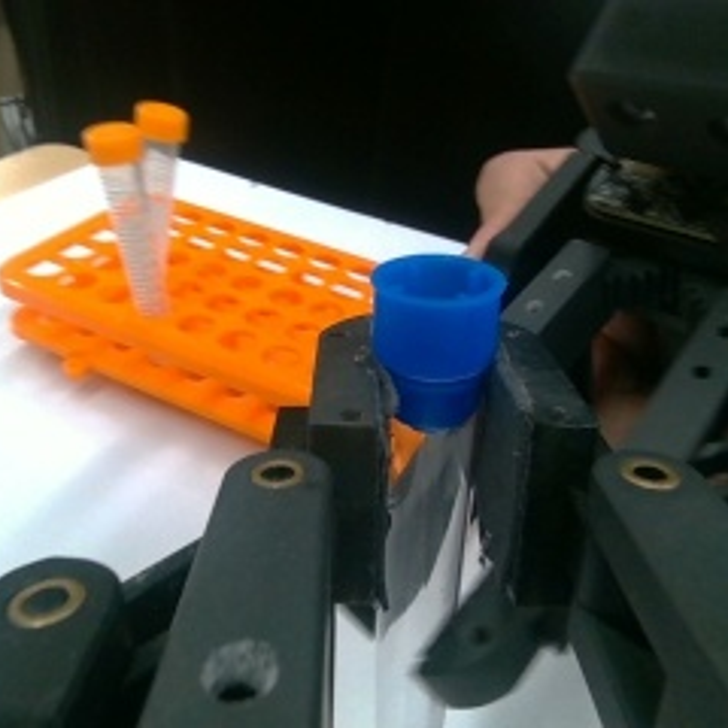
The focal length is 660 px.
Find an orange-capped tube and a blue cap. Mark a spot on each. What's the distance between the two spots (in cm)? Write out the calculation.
Orange-capped tube: at (110, 141), depth ≈ 25.4 cm
Blue cap: at (429, 362), depth ≈ 8.8 cm
Gap across the image ≈ 13.5 cm
Depth gap = 25.4 - 8.8 = 16.6 cm
Straight-line distance = √(gap across the image² + depth gap²) = √(13.5² + 16.6²) = 21.4 cm
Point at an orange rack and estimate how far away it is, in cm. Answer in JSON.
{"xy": [262, 286], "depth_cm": 33.4}
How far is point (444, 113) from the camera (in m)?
1.038
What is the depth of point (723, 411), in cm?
11.1
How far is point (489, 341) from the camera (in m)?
0.090
